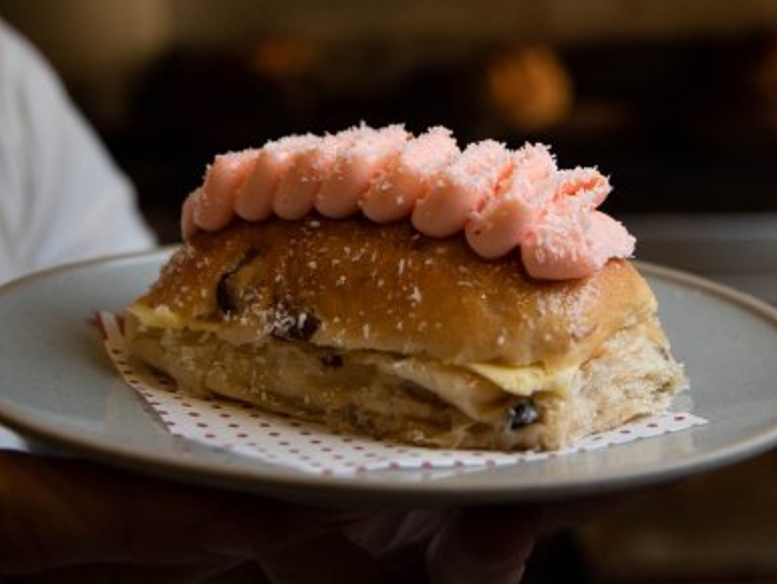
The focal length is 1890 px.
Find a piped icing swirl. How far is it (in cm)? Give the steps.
Location: (423, 194)
Endpoints: (206, 170), (633, 238)
Size in pixels = sqrt((633 - 206)^2 + (238 - 170)^2) = 432 px
Physical size: about 11.3 cm
Distance = focal length * physical size / size in pixels = 1890 * 11.3 / 432 = 49.4 cm
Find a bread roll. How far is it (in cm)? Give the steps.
Location: (405, 337)
Endpoints: (135, 301), (679, 369)
Size in pixels = sqrt((679 - 135)^2 + (369 - 301)^2) = 548 px
Physical size: about 14.0 cm
Distance = focal length * physical size / size in pixels = 1890 * 14.0 / 548 = 48.3 cm
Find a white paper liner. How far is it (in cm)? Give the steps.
Location: (319, 440)
Endpoints: (119, 373), (705, 421)
Size in pixels = sqrt((705 - 119)^2 + (421 - 373)^2) = 588 px
Physical size: about 14.3 cm
Distance = focal length * physical size / size in pixels = 1890 * 14.3 / 588 = 46.0 cm
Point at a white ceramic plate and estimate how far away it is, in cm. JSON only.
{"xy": [115, 425], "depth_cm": 44.4}
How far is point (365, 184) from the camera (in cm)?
49.4
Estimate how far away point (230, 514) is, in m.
0.44
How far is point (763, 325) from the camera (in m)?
0.51
